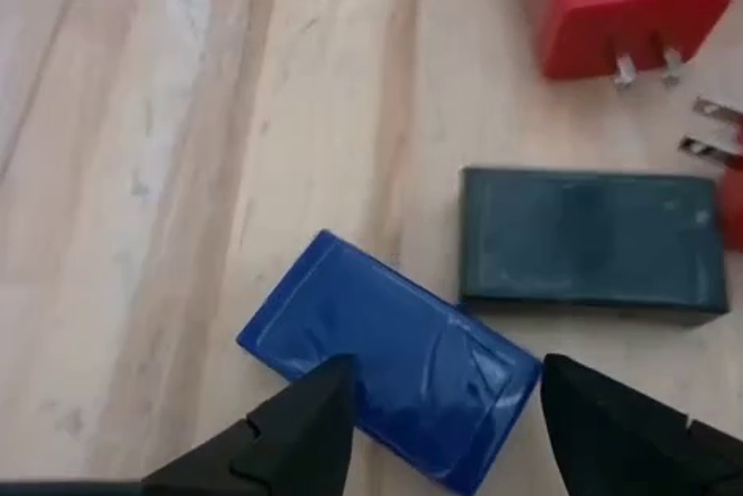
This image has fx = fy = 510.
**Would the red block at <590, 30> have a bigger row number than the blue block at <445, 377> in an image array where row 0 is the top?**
no

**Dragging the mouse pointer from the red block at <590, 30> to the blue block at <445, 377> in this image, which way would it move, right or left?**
left

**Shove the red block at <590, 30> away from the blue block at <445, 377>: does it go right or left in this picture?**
right

